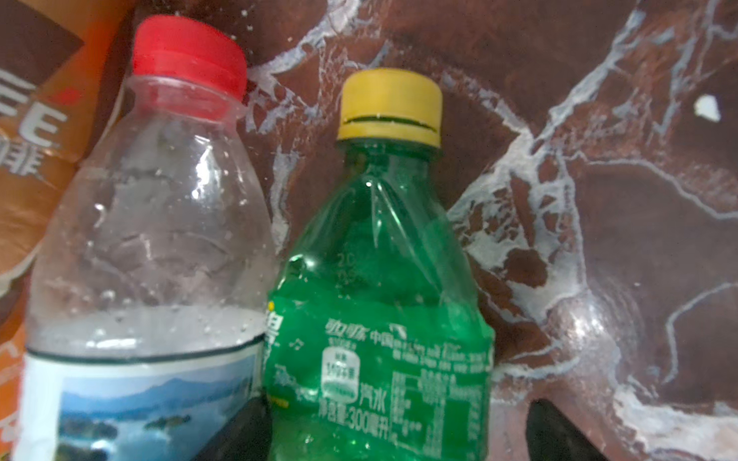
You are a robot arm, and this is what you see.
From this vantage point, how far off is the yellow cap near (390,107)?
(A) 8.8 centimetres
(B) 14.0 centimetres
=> (A)
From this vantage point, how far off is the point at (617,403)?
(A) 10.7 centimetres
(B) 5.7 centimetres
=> (A)
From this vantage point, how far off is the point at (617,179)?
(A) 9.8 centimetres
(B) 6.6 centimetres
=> (A)
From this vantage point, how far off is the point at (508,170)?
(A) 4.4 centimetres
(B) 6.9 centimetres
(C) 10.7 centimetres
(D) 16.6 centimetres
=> (C)
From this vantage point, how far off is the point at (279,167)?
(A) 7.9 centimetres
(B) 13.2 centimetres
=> (B)
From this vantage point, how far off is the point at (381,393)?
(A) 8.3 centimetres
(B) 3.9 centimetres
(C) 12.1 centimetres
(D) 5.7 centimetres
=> (A)
